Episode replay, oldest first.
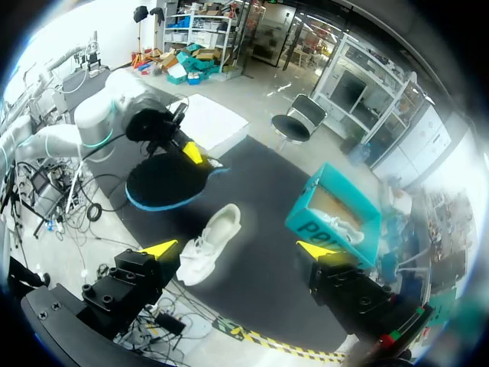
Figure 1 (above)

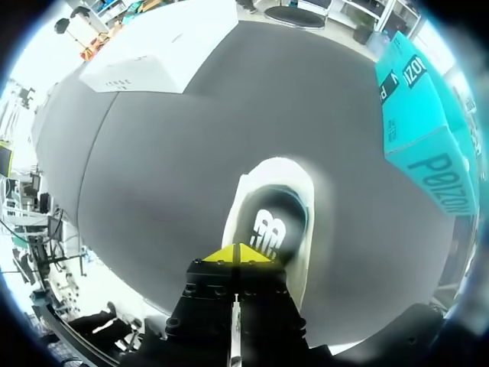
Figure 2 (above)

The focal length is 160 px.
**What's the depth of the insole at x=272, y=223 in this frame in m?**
0.12 metres

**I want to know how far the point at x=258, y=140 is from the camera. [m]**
0.22 metres

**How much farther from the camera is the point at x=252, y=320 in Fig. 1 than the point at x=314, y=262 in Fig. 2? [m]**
0.19 metres

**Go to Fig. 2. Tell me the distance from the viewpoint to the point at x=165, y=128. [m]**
0.24 metres

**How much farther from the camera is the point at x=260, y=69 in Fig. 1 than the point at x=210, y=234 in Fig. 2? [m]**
3.45 metres

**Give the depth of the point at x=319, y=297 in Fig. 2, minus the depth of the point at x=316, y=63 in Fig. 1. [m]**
-3.75 metres

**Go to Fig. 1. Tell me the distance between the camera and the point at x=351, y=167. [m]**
2.16 metres

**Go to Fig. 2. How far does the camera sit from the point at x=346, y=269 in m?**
0.19 metres

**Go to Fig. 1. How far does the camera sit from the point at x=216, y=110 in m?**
0.73 metres

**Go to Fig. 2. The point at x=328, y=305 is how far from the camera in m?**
0.18 metres

